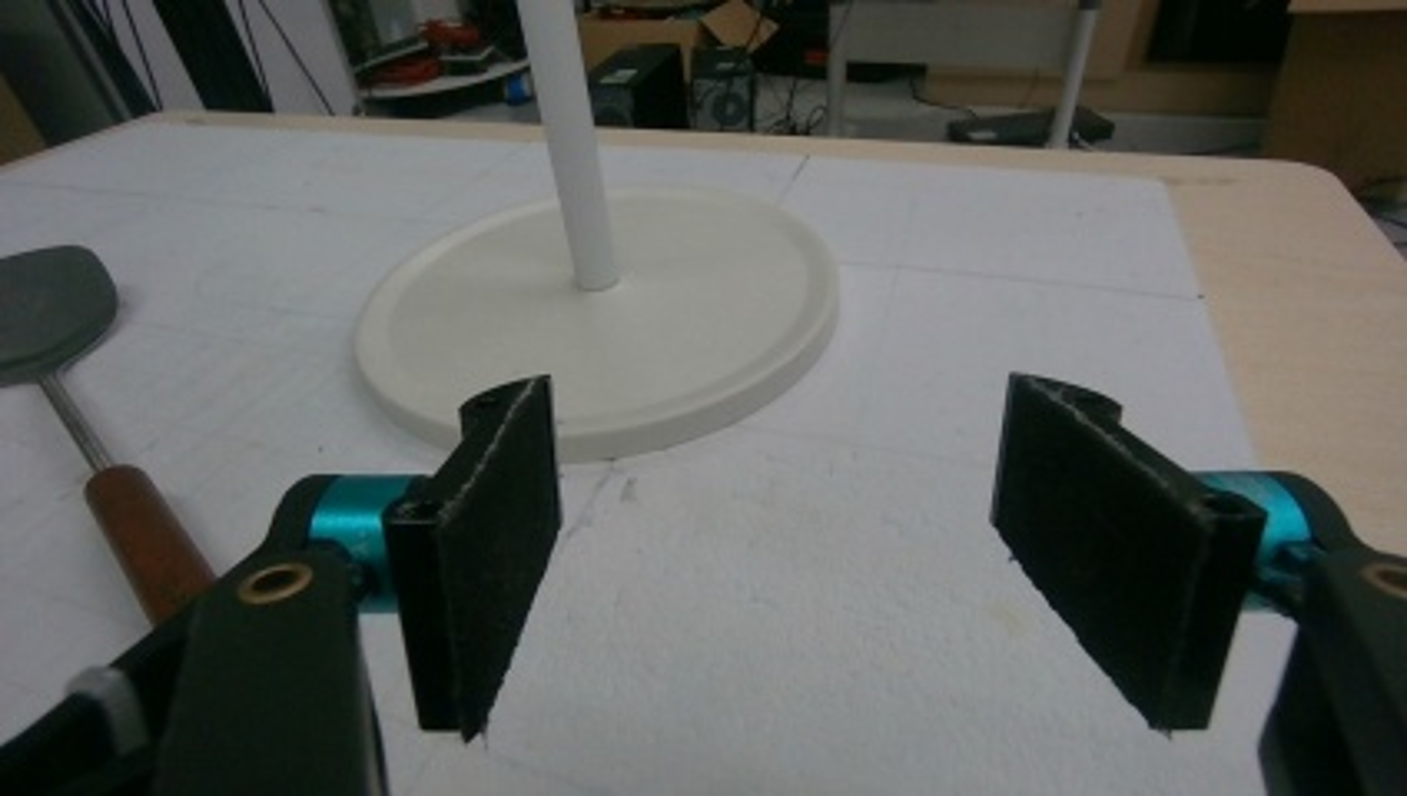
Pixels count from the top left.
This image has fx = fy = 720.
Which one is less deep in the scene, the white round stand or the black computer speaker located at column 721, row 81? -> white round stand
